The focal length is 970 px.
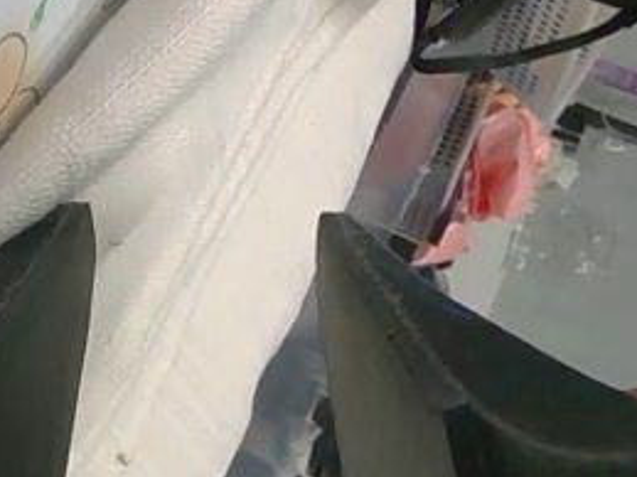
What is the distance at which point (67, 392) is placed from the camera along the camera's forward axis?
0.13m

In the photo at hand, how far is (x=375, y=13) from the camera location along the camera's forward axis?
26.1cm

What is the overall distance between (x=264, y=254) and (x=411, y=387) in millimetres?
159

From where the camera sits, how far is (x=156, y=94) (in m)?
0.14

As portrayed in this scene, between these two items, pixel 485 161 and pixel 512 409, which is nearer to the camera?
pixel 512 409

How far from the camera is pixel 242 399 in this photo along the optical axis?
0.831 feet

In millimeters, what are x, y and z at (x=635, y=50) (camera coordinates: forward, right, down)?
(3324, 1061, -639)

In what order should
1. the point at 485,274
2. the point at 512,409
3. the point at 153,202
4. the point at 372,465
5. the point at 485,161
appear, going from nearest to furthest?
the point at 512,409 → the point at 372,465 → the point at 153,202 → the point at 485,161 → the point at 485,274

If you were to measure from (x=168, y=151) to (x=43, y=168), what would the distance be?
0.04 metres

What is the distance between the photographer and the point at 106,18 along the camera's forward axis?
0.14 metres

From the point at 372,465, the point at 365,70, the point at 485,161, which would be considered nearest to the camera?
the point at 372,465

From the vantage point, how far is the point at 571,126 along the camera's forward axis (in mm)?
3259

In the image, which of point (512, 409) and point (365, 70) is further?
point (365, 70)

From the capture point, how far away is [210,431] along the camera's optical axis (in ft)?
0.79

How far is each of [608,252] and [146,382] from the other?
2.92 metres

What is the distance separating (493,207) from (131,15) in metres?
1.14

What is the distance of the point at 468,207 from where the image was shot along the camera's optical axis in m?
1.21

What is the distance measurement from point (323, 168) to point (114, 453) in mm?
100

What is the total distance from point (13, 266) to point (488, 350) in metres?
0.05

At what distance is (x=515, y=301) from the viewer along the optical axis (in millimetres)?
2933

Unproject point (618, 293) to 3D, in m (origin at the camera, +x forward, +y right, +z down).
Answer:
(2.939, 0.857, 0.150)

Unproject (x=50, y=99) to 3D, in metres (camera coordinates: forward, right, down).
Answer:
(0.129, -0.037, -0.019)

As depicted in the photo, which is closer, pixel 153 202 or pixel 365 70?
pixel 153 202
